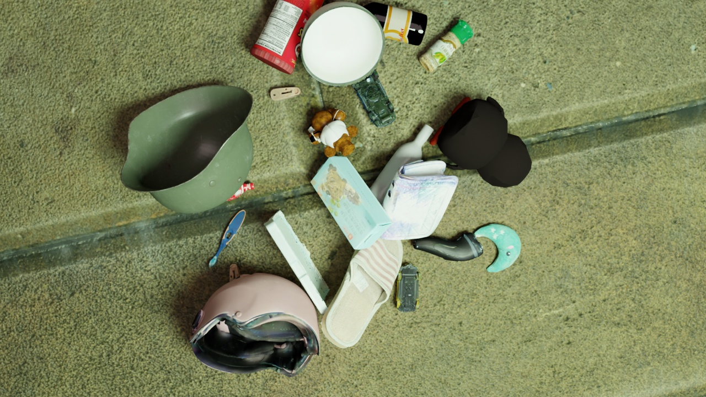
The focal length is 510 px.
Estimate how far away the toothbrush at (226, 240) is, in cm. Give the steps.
Edges: (244, 209), (209, 266)
Actual size parallel to the image plane ≈ 13.4 cm
Size in the image = √((244 − 209)² + (266 − 209)²) = 67 px
Distance from the camera = focal length × actual size / size in the image = 510 × 13.4 / 67 = 102.0 cm
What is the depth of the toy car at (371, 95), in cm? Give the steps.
Edges: (364, 79), (388, 125)
Actual size parallel to the image plane ≈ 10.1 cm
Size in the image = √((388 − 364)² + (125 − 79)²) = 52 px
Distance from the camera = focal length × actual size / size in the image = 510 × 10.1 / 52 = 99.1 cm
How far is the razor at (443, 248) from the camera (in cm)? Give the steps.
Edges: (415, 249), (479, 242)
Actual size parallel to the image plane ≈ 13.2 cm
Size in the image = √((479 − 415)² + (249 − 242)²) = 64 px
Distance from the camera = focal length × actual size / size in the image = 510 × 13.2 / 64 = 105.2 cm
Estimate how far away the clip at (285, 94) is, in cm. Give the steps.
Edges: (269, 95), (300, 91)
Actual size parallel to the image plane ≈ 6.1 cm
Size in the image = √((300 − 269)² + (95 − 91)²) = 31 px
Distance from the camera = focal length × actual size / size in the image = 510 × 6.1 / 31 = 100.4 cm
